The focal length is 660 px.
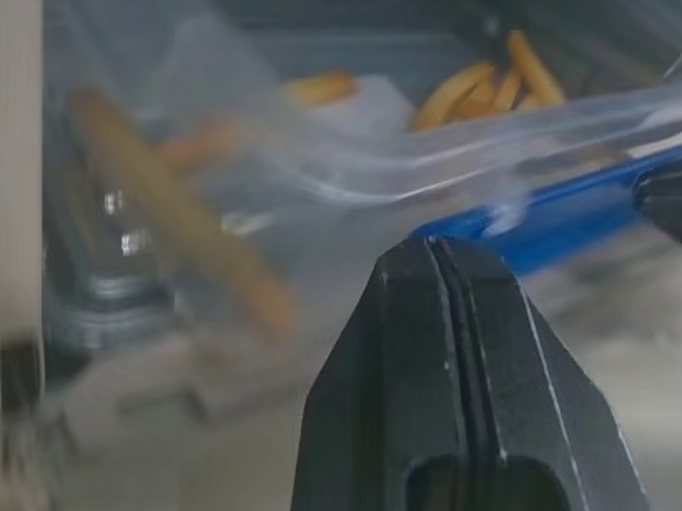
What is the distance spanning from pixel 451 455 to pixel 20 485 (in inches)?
4.15

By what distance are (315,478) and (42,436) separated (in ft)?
0.301

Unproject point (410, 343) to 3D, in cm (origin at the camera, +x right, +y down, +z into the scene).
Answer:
(0.7, 0.9, 6.9)

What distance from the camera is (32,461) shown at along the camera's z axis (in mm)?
132

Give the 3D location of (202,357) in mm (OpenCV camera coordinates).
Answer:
(-29, 21, 141)

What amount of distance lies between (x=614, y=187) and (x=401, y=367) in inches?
3.97

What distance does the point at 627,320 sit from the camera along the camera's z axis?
0.772 feet

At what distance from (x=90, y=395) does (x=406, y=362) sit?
0.298ft

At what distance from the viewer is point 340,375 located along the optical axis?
0.070 meters

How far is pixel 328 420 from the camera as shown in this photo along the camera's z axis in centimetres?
6.5

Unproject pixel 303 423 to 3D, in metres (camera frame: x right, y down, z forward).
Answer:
(-0.004, 0.017, 0.066)

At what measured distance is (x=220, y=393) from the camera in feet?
0.473

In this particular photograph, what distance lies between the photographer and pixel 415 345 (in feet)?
0.226

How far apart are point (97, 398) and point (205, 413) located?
0.072ft

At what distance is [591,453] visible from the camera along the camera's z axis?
0.196 feet

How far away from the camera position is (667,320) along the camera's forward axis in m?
0.243

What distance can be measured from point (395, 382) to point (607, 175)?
9.9 cm

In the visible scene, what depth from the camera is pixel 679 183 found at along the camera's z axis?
0.153 meters
